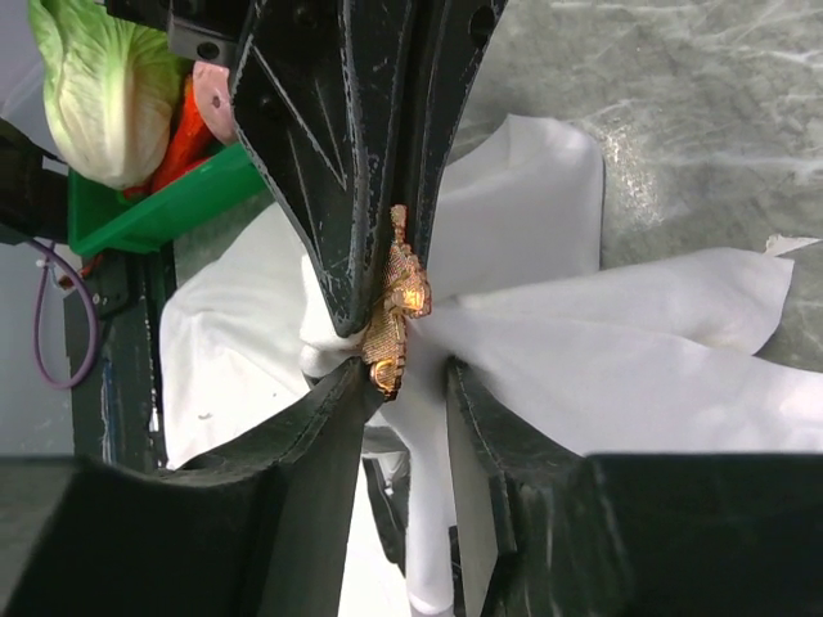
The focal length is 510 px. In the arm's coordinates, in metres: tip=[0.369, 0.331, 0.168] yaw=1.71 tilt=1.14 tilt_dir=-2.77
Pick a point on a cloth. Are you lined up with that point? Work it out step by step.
Cloth: at (638, 363)
Going straight down, the gripper lands at: (403, 368)
Error right in the picture ≈ 0.057 m
Error up in the picture ≈ 0.007 m
Picture right, in the arm's axes = (cos(yaw), sin(yaw)) = (cos(1.71), sin(1.71)) = (-0.139, 0.990)
Picture up, in the arm's axes = (-sin(yaw), cos(yaw)) = (-0.990, -0.139)
Move = error right · picture right + error up · picture up = 0.057 · (-0.139, 0.990) + 0.007 · (-0.990, -0.139) = (-0.015, 0.055) m
Target = tip + move = (0.369, 0.331) + (-0.015, 0.055) = (0.354, 0.386) m
Length of the move = √((-0.015)² + 0.055²) = 0.057 m
Lined up (within 0.02 m)? 0.057 ≥ 0.02, so no
